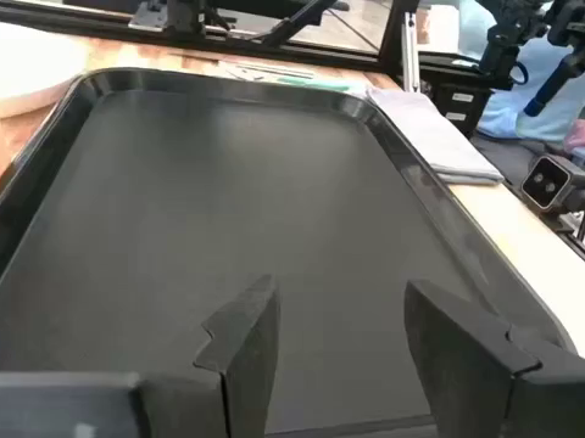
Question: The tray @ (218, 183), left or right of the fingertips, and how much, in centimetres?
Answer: left by 7.8 cm

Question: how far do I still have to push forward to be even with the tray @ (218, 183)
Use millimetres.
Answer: 195 mm

